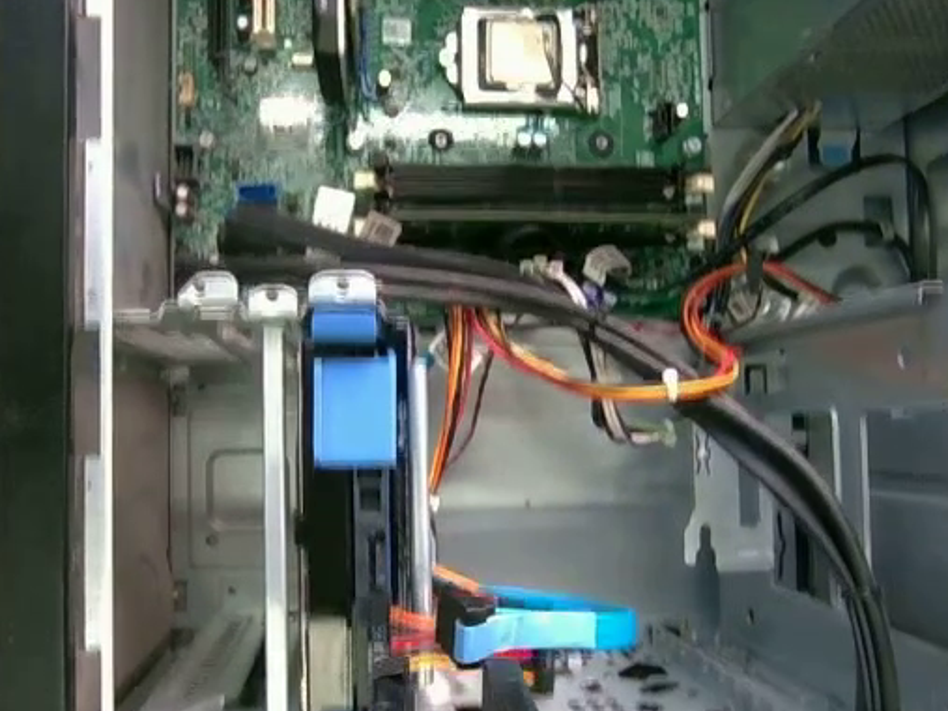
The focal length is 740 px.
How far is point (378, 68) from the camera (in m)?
0.334
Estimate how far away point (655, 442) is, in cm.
35.2
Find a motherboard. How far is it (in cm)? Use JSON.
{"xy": [451, 92], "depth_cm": 33.6}
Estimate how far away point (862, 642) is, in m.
0.213
